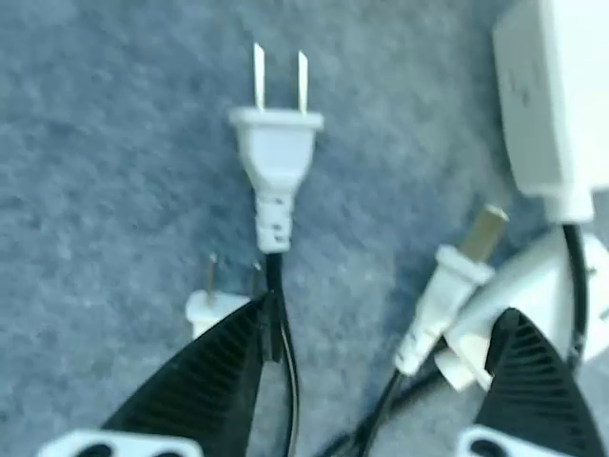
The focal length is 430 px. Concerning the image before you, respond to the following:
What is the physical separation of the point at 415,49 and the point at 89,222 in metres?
0.10

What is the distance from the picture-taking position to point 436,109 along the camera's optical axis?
4.28 inches

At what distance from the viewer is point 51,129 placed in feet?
0.36

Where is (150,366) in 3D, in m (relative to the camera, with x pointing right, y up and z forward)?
(-0.046, -0.039, 0.122)

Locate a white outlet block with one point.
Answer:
(557, 105)

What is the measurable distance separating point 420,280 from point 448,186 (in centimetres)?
2.7

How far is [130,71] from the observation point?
10.7 centimetres

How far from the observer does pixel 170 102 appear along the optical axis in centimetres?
10.8

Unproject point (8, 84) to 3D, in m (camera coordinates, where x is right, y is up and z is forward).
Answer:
(-0.077, 0.036, 0.108)

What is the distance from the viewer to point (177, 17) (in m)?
0.10

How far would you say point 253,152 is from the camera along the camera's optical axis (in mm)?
105

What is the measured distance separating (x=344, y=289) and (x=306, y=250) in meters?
0.01

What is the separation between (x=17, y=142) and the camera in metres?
0.11

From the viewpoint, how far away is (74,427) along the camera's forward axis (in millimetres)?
126

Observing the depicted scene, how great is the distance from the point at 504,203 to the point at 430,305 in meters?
0.03
